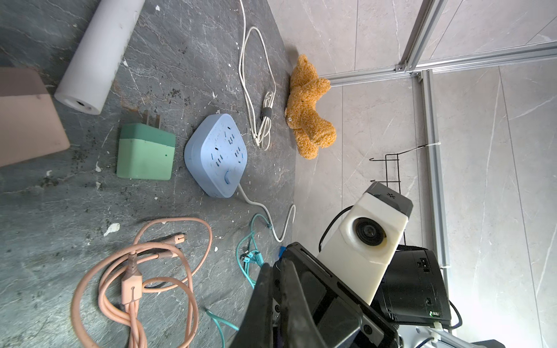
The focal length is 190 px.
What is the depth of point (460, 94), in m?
0.664
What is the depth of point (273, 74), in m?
0.538
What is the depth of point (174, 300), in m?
0.231
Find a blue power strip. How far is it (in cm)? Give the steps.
Pixel: (215, 153)
Edge pixels: (200, 123), (234, 193)
Span in the image = sqrt((234 - 200)^2 + (193 - 123)^2) = 78 px
Real span ≈ 10.6 cm
Depth = focal length * real span / span in the image = 190 * 10.6 / 78 = 25.8 cm
